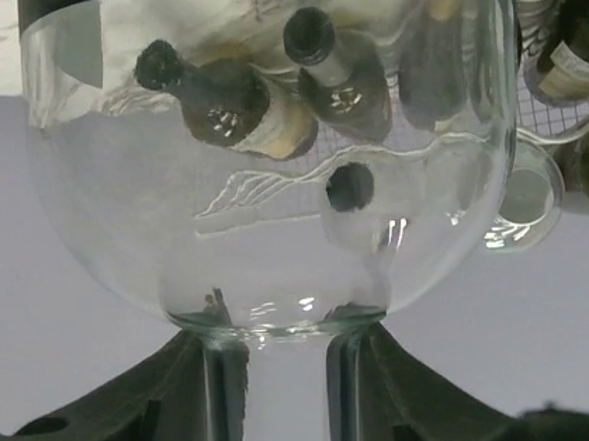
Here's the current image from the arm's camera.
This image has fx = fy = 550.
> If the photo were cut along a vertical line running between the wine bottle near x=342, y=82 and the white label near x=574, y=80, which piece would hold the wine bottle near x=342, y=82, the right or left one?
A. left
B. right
A. left
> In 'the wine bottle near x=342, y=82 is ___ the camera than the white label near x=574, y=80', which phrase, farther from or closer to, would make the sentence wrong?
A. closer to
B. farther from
B. farther from
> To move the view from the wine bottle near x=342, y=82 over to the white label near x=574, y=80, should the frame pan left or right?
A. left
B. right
B. right
